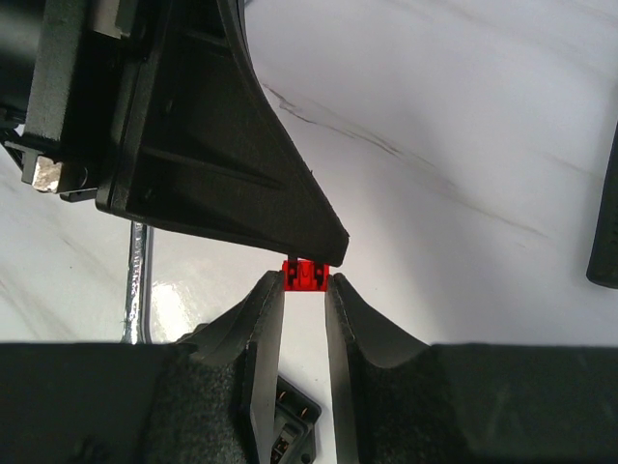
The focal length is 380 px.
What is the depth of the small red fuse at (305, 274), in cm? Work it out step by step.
Actual size ≈ 1.2 cm
Edge pixels: (305, 260), (305, 291)
Size in pixels = 291 - 260 = 31 px
Distance from the camera = focal length · actual size / size in pixels = 380 · 1.2 / 31 = 14.7 cm
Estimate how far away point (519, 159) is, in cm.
23.6
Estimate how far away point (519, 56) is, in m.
0.25
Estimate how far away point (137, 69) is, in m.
0.11
